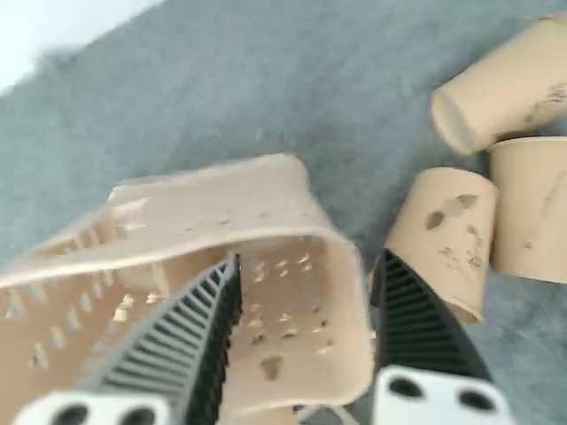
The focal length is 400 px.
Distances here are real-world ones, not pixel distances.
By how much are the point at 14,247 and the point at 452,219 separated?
0.328 meters

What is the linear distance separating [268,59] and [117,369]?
1.008ft

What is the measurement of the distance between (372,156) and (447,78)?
0.298 ft

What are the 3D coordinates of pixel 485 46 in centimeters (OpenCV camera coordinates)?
(16.7, -13.7, 33.0)

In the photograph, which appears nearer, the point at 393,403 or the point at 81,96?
the point at 393,403

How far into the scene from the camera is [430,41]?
1.099 ft

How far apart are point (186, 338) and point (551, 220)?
0.244 metres

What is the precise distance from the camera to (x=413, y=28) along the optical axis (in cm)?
33.9

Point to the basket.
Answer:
(221,190)

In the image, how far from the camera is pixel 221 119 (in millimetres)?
333

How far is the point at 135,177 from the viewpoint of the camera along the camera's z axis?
32.7 cm

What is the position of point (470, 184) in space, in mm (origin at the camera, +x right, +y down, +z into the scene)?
(119, -18, 253)

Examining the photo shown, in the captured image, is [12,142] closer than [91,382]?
No

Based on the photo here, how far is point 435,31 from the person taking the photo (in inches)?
13.24

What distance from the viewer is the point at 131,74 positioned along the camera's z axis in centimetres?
34.8

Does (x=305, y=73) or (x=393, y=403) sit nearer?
(x=393, y=403)

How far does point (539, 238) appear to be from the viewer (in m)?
0.250

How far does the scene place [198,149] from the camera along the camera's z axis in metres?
0.329
